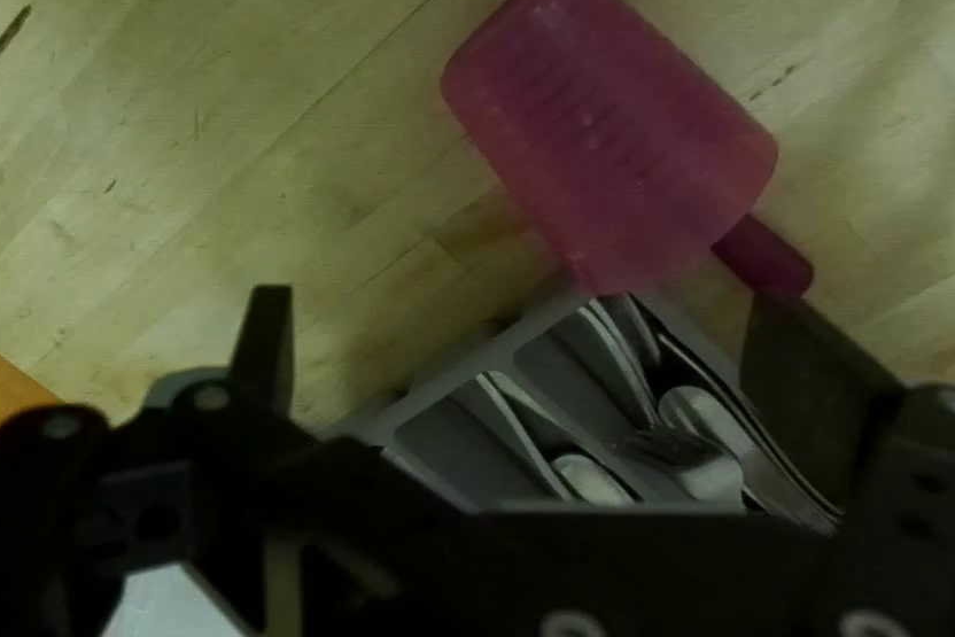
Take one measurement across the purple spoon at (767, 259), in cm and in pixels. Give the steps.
True size ≈ 2.2 cm
Edge pixels: (746, 284), (785, 240)
Size in pixels = √((785 - 746)² + (284 - 240)²) = 59 px
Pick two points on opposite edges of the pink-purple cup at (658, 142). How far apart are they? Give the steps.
True size ≈ 6.8 cm
Edge pixels: (540, 236), (724, 91)
Size in pixels = √((724 - 540)² + (236 - 91)²) = 234 px
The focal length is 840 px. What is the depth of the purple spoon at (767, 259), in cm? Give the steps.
Depth = focal length · true size / size in pixels = 840 · 2.2 / 59 = 31.3 cm
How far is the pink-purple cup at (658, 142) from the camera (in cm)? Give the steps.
Depth = focal length · true size / size in pixels = 840 · 6.8 / 234 = 24.4 cm
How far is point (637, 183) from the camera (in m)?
0.23
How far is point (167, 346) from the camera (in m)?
0.39
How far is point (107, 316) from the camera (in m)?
0.39
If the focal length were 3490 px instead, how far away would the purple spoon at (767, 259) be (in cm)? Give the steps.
Depth = focal length · true size / size in pixels = 3490 · 2.2 / 59 = 130.1 cm
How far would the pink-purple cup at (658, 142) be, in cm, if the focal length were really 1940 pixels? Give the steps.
Depth = focal length · true size / size in pixels = 1940 · 6.8 / 234 = 56.4 cm
